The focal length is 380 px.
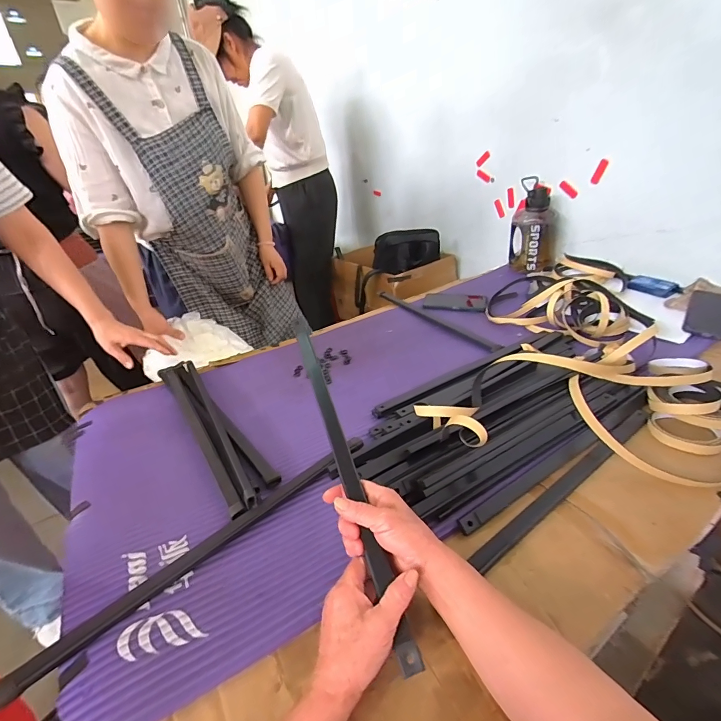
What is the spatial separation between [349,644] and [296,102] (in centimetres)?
177.9

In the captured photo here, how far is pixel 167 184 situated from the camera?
927 millimetres

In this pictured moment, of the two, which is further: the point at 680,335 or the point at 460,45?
the point at 460,45

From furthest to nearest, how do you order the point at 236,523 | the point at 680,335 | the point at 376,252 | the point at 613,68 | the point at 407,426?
1. the point at 376,252
2. the point at 613,68
3. the point at 680,335
4. the point at 407,426
5. the point at 236,523

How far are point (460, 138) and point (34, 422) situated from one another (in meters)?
1.60

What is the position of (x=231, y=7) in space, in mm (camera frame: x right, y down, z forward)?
(-501, -1376, 1491)

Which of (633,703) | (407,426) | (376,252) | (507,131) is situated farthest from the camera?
(376,252)

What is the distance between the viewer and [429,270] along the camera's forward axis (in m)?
1.50

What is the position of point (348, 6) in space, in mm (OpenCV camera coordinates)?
(-54, -1570, 1699)

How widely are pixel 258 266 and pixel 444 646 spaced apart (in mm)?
1105

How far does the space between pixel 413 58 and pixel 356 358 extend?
140.2 cm

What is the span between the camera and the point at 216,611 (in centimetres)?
39.5

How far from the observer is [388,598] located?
0.33 m

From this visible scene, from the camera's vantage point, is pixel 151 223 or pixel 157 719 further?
pixel 151 223

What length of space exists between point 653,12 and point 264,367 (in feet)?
3.63

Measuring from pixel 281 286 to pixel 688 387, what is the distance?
41.93 inches

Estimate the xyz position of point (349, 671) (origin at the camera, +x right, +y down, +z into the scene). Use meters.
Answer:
(-0.008, 0.247, 0.304)

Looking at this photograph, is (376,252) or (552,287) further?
(376,252)

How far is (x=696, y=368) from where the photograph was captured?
0.64 m

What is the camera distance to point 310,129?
160.7 centimetres

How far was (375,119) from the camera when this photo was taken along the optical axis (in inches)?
72.44

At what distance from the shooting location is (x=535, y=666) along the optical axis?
0.32 m

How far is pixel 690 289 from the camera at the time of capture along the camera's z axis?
94.5cm
